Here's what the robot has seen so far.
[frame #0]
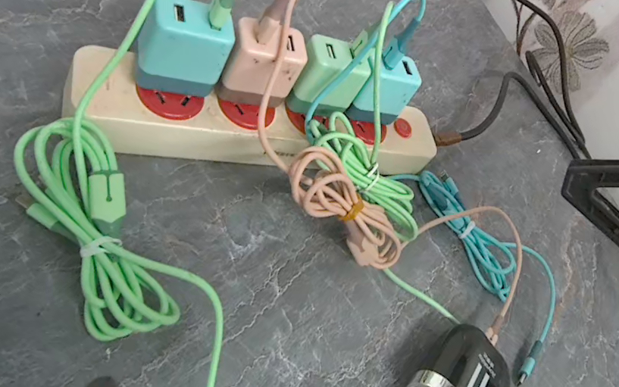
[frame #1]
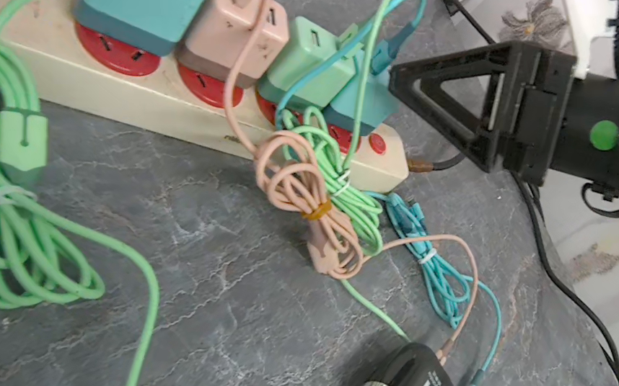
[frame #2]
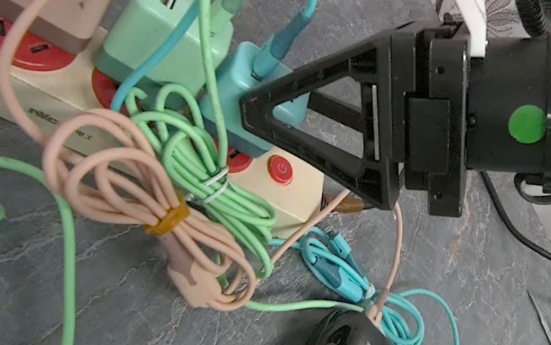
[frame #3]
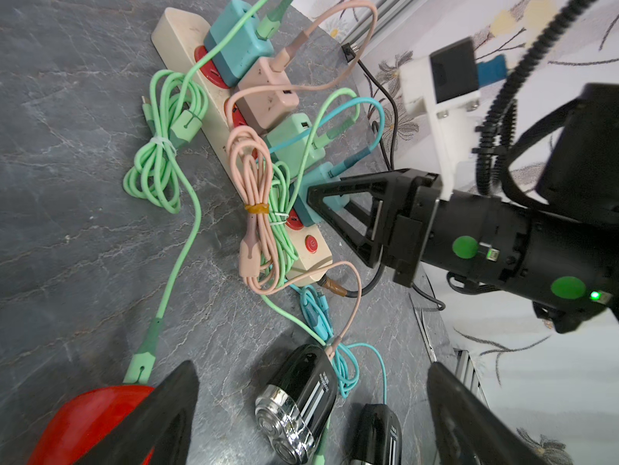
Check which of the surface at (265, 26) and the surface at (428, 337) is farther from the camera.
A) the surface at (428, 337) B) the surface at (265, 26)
A)
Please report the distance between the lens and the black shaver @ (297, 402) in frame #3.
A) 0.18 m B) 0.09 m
A)
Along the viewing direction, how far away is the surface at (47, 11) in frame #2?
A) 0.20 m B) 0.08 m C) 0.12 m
A)
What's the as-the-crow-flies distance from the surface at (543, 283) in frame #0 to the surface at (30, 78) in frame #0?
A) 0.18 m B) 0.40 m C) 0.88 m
B)
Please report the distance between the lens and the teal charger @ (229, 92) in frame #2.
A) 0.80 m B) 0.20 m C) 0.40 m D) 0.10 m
B)
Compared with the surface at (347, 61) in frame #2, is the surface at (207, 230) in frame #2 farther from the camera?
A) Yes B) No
A)
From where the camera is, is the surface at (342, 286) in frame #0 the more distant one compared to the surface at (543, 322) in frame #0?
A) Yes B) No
B)
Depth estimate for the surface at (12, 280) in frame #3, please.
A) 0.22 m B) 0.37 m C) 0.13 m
C)
